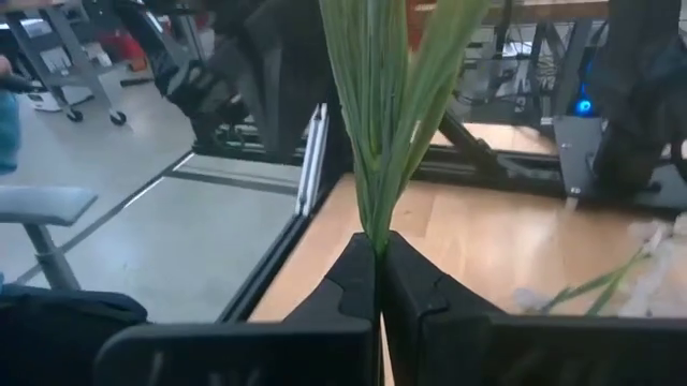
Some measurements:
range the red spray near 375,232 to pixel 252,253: 0.313 m
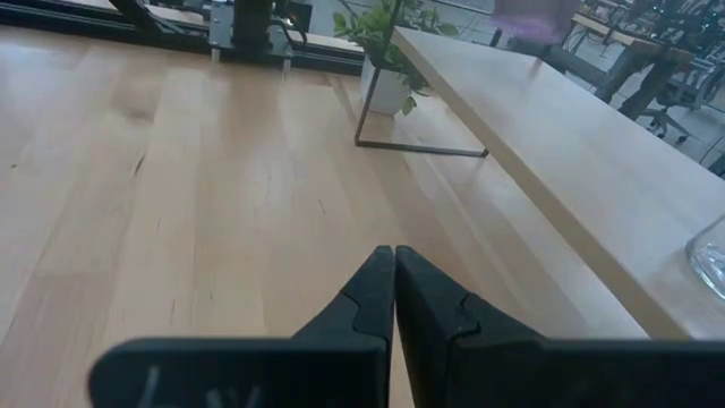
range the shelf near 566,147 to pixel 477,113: 0.063 m
